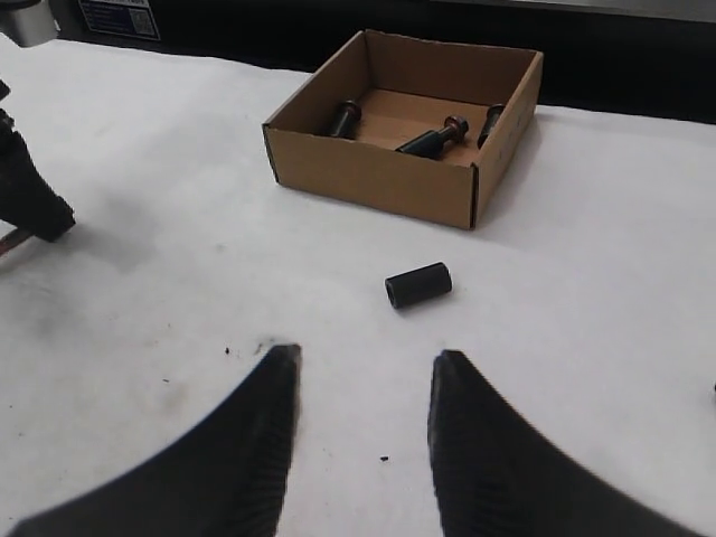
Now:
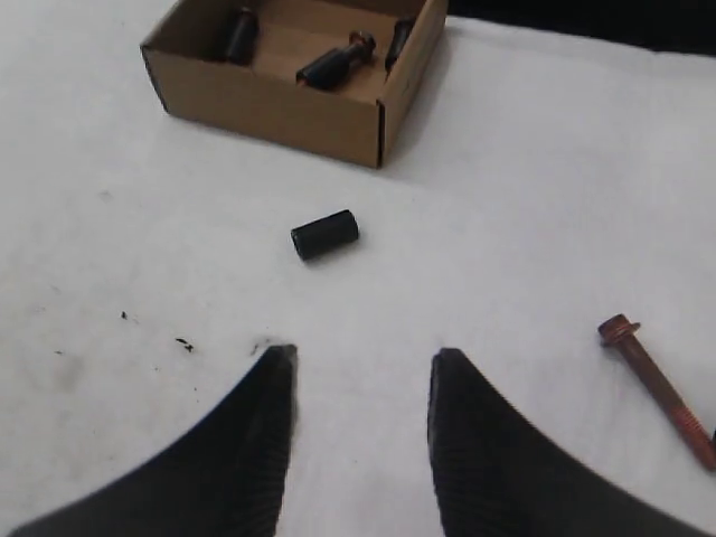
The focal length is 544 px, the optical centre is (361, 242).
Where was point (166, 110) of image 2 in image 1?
[277, 181]
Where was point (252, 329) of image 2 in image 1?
[344, 370]
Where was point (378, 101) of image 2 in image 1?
[473, 164]
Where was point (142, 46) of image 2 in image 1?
[264, 124]
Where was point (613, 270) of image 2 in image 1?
out of view
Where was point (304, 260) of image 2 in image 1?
[397, 308]
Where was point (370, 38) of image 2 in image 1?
[464, 121]
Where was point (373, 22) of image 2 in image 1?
[466, 110]
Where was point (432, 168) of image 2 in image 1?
[524, 232]
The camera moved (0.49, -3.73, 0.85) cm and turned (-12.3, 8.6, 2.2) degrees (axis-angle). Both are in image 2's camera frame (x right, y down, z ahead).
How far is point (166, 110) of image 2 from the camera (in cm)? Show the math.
Match in image 1: (277, 181)
Lens distortion: small
With the camera's turn undone = (277, 181) rotated by (12.3, -8.6, -2.2) degrees = (179, 58)
Shift in y = 58 − 110 = -52 px
Pixels from centre = 58 − 242 = -184 px
Depth = (focal length × move down − pixels from centre × move ahead) / shift = (544 × (-3.73) − (-184) × 0.85) / (-52) = (-2029.12 − (-156.4)) / (-52) = -1872.72 / (-52) = 36.0 cm
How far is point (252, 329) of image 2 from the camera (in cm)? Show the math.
Match in image 1: (344, 370)
Lens distortion: small
With the camera's turn undone = (344, 370) rotated by (12.3, -8.6, -2.2) degrees = (265, 254)
Shift in y = 254 − 329 = -75 px
Pixels from centre = 254 − 242 = 12 px
Depth = (focal length × move down − pixels from centre × move ahead) / shift = (544 × (-3.73) − 12 × 0.85) / (-75) = (-2029.12 − 10.2) / (-75) = -2039.32 / (-75) = 27.2 cm
